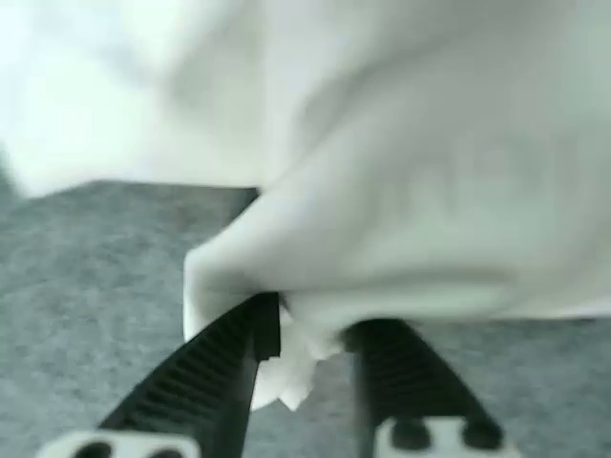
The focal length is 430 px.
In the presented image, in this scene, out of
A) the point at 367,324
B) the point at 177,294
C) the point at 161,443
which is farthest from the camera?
the point at 177,294

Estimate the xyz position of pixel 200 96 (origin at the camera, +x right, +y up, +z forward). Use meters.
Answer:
(-0.028, 0.036, 0.117)

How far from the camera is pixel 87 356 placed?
151mm

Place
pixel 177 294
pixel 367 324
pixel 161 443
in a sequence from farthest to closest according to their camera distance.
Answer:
pixel 177 294, pixel 367 324, pixel 161 443

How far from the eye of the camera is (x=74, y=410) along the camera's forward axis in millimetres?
159

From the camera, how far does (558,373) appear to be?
0.129 m

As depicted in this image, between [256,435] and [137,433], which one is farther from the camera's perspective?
[256,435]

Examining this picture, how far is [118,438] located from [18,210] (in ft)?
0.300

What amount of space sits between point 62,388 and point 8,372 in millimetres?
21

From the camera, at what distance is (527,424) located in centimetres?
13.5

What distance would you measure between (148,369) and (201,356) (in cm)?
6.1

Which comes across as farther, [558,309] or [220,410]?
[558,309]

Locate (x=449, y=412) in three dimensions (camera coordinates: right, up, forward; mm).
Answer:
(27, -35, 82)

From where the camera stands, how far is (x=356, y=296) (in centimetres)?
11.7

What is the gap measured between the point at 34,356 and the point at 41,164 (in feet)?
0.229

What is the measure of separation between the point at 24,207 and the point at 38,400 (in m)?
0.076

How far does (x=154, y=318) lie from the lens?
14.3 centimetres

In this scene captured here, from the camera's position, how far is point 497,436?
0.242ft

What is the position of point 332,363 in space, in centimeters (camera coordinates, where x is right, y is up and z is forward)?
(0.9, -4.2, 13.7)

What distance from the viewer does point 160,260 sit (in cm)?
13.7

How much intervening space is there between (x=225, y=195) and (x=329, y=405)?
0.252 ft

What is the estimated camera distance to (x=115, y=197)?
0.132m

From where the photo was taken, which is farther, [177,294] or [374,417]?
[177,294]
